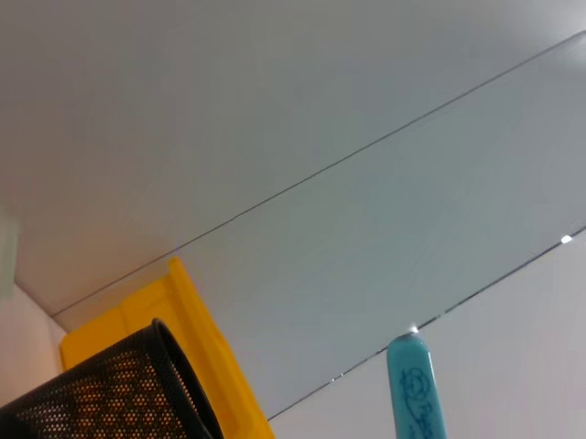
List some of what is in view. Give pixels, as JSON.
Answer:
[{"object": "mesh holder", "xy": [119, 390]}]

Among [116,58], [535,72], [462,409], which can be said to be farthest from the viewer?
[462,409]

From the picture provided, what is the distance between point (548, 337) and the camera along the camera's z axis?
815mm

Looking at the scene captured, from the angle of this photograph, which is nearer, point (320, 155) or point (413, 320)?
point (320, 155)

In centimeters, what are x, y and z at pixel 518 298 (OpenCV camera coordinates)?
(35.4, 11.7, 85.8)

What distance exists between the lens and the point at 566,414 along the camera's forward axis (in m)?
0.75

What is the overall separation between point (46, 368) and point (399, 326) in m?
0.53

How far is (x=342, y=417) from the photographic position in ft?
2.63

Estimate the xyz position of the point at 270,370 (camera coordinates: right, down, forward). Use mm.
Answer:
(-21, 196, 735)

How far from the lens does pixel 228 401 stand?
38.4 cm

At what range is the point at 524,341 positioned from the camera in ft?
2.68

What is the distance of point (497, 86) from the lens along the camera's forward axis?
0.59 m

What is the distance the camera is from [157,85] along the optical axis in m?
0.41

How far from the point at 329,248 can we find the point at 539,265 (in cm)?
43.3

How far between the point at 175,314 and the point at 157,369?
184mm

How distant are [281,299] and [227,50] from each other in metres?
0.32

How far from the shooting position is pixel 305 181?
1.791ft

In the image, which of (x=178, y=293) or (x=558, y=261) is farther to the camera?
(x=558, y=261)
